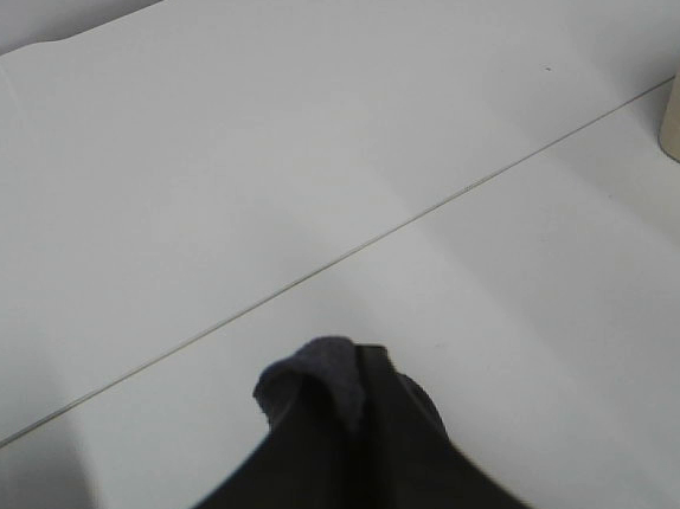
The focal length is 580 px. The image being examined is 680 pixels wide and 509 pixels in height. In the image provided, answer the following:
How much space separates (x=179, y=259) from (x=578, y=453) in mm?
392

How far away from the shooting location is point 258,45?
2.563ft

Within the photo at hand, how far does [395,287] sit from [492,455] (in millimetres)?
164

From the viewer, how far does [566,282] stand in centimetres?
51.2

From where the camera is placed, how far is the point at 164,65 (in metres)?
0.782

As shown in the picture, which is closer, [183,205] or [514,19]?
[183,205]

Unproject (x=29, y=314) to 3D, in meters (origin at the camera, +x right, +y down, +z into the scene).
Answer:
(-0.297, 0.057, 0.570)

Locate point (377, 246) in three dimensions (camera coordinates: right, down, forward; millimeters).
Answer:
(36, -7, 561)

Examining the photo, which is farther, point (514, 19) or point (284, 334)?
point (514, 19)

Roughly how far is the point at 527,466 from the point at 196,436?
0.837 ft

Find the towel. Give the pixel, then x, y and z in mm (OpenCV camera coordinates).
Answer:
[316,366], at (-4, 20, 106)

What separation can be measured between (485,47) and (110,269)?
19.87 inches

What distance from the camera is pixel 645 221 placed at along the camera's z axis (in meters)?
0.538

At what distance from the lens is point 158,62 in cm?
78.9

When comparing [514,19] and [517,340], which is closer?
[517,340]

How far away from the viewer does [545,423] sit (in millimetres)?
445

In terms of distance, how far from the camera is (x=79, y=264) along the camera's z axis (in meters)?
0.597

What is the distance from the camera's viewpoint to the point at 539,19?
0.735 meters
